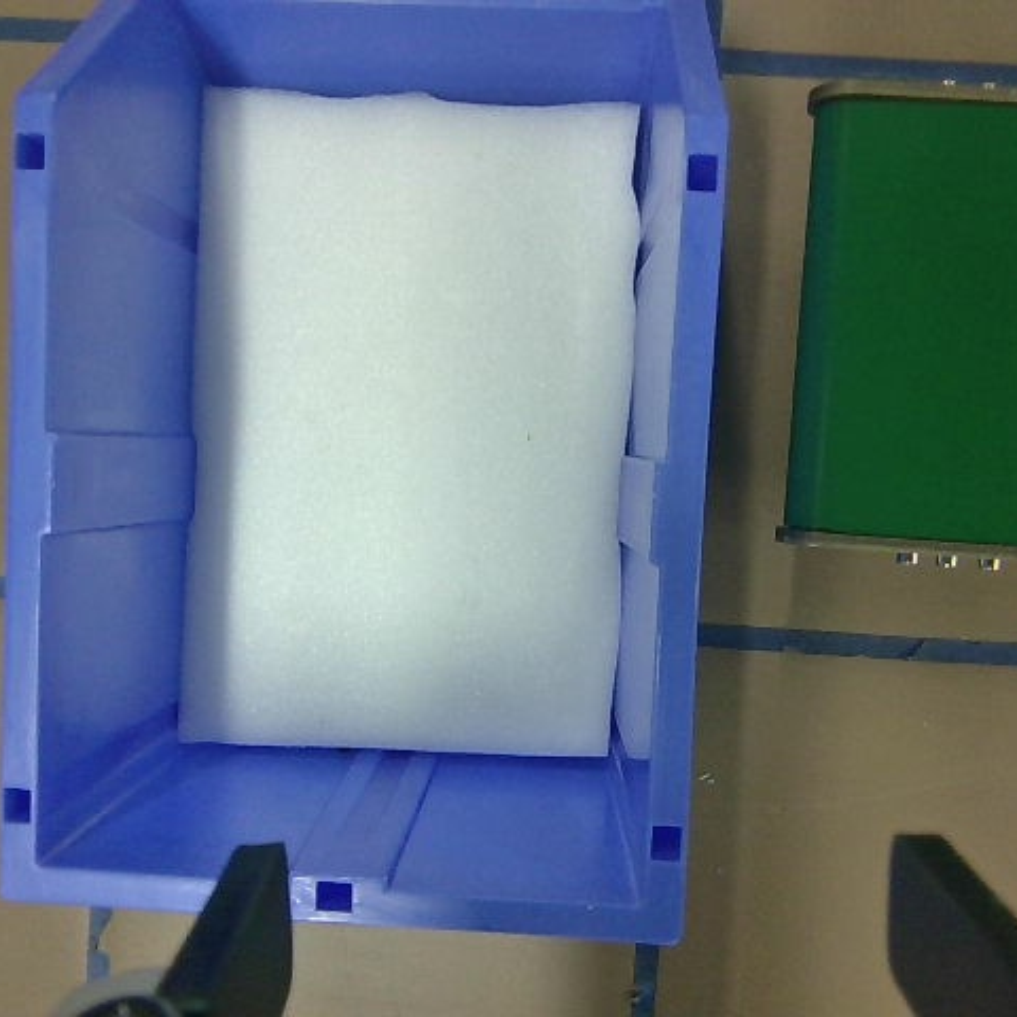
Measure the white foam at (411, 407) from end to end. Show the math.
Real size ≈ 24.7 cm
Edge pixels: (398, 747), (424, 97)
Size in the image = √((424 - 398)² + (747 - 97)²) = 651 px
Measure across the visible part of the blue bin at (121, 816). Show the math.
Real size ≈ 19.5 cm
Edge pixels: (12, 456), (705, 472)
Size in the image = √((705 - 12)² + (472 - 456)²) = 693 px
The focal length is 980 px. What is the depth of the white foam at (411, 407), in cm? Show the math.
Depth = focal length · real size / size in the image = 980 · 24.7 / 651 = 37.2 cm
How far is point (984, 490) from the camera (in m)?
0.33
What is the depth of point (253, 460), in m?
0.38
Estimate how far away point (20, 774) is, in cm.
28.3
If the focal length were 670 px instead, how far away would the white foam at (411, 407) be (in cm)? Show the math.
Depth = focal length · real size / size in the image = 670 · 24.7 / 651 = 25.4 cm
